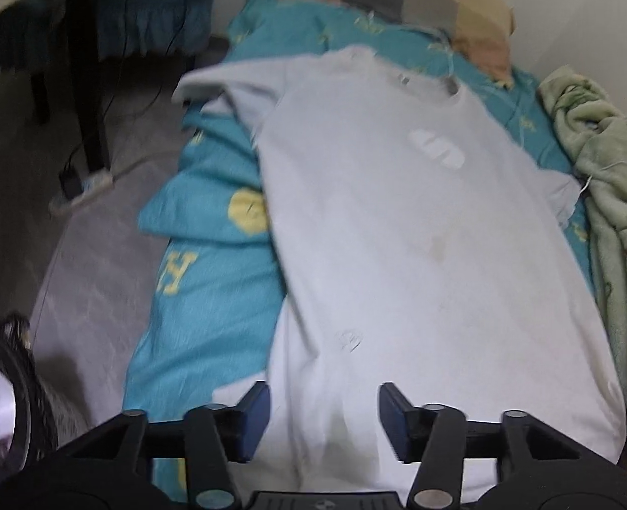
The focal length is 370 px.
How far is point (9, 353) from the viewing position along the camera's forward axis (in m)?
0.338

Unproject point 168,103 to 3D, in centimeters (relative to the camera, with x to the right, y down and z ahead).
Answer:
(-44.7, -47.9, 103.5)

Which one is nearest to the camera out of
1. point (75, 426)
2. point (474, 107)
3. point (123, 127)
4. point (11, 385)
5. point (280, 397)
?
point (280, 397)

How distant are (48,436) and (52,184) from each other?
0.719 metres

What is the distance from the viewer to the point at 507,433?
0.076 metres

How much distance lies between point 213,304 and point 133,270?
1.740ft

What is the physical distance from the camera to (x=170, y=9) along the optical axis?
74.8 centimetres

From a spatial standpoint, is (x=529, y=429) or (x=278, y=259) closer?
(x=529, y=429)

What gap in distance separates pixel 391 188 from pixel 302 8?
1.894 ft

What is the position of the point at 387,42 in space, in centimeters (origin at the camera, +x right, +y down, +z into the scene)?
(16.3, -49.5, 75.0)

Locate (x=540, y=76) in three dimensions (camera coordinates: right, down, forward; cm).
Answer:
(96.2, -81.6, 127.4)

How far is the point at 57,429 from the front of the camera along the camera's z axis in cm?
38.6

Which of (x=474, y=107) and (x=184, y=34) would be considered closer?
(x=474, y=107)

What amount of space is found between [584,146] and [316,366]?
33.52 inches

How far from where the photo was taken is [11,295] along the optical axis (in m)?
0.635

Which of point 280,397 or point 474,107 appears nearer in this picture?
point 280,397

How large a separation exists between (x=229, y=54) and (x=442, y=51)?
565mm

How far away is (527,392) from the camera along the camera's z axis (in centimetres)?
32.3

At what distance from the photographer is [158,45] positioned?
32.78 inches

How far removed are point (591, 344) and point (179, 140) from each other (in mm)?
1047

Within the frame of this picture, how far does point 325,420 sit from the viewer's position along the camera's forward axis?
9.89 inches

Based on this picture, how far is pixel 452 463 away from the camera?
0.066 m

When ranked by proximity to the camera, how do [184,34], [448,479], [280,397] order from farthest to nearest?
[184,34] → [280,397] → [448,479]
